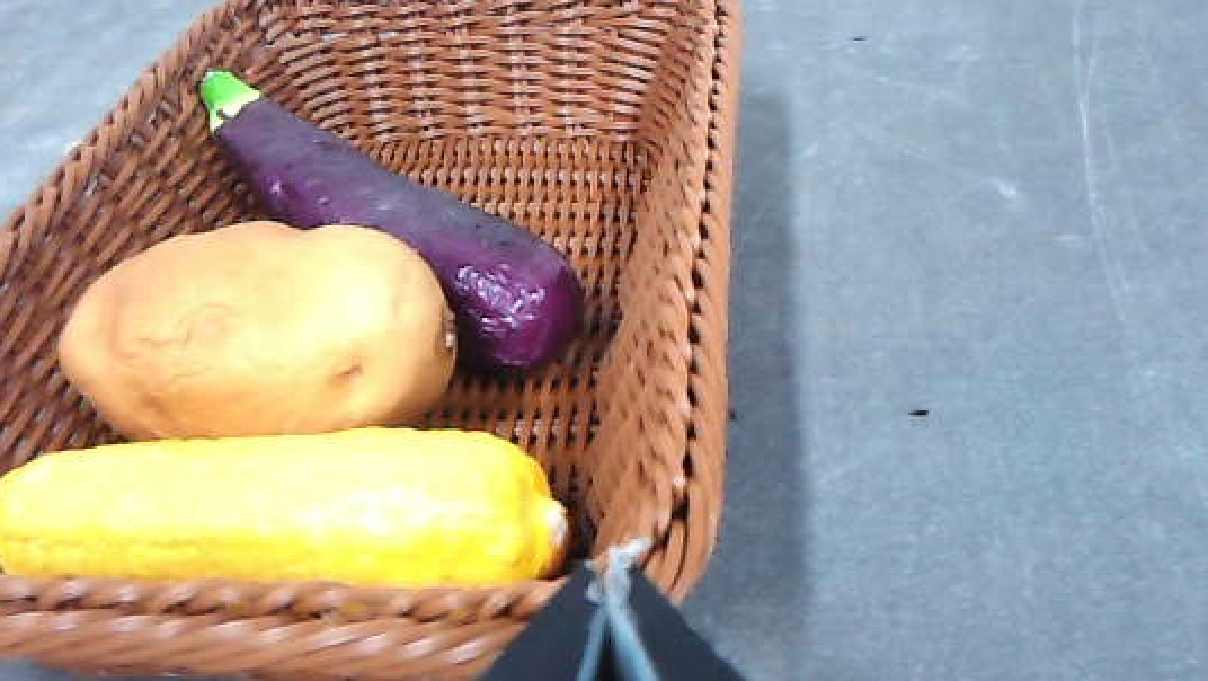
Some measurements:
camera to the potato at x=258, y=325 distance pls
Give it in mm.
227 millimeters
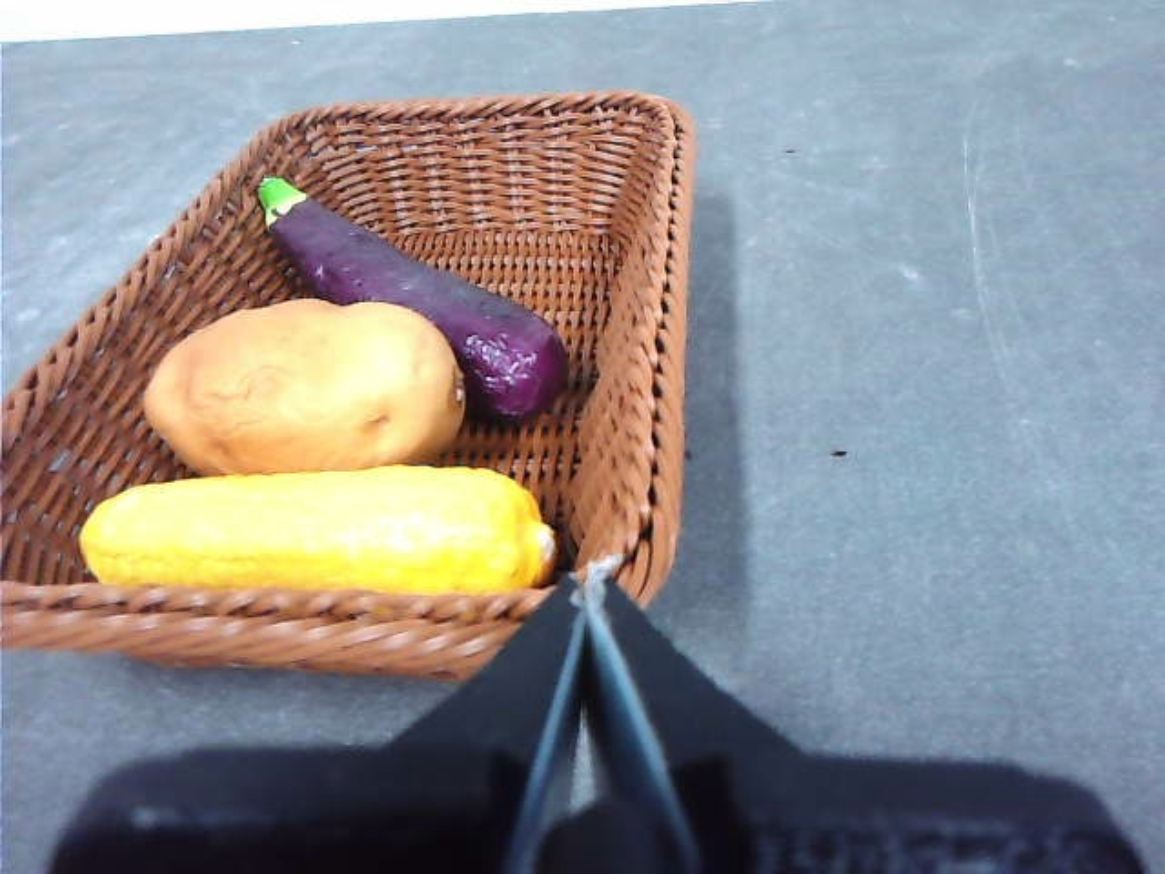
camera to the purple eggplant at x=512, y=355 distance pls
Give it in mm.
262 millimeters
